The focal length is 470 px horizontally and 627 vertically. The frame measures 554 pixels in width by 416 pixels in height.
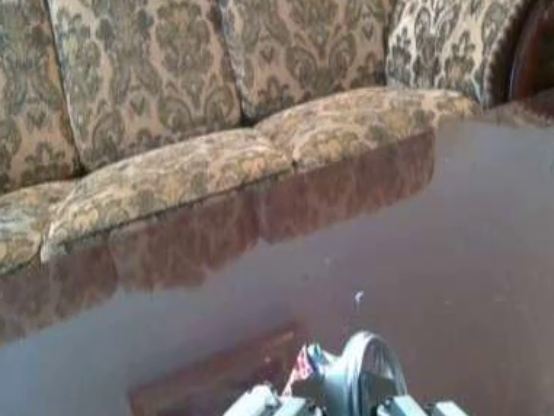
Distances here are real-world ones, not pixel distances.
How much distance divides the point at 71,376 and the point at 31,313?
162mm

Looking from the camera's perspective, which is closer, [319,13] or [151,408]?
[151,408]

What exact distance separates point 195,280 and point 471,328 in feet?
0.94

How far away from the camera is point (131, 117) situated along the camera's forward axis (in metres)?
1.52

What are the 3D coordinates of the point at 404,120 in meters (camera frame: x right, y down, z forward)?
(0.310, -0.158, 1.132)

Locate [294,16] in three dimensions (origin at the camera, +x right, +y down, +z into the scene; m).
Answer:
(0.062, -0.472, 1.590)

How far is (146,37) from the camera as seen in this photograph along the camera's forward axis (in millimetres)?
1536

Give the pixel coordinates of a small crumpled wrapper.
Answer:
(349, 386)

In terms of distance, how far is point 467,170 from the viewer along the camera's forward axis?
1.965ft

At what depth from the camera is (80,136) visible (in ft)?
4.89

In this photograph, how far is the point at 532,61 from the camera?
46.47 inches

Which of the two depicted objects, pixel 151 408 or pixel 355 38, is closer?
pixel 151 408

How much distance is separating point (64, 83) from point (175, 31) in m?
0.35

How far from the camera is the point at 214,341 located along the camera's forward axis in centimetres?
39.0

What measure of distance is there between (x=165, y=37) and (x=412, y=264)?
4.259 feet

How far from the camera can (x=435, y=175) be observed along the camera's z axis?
24.09 inches

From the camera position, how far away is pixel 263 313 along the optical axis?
1.340 feet
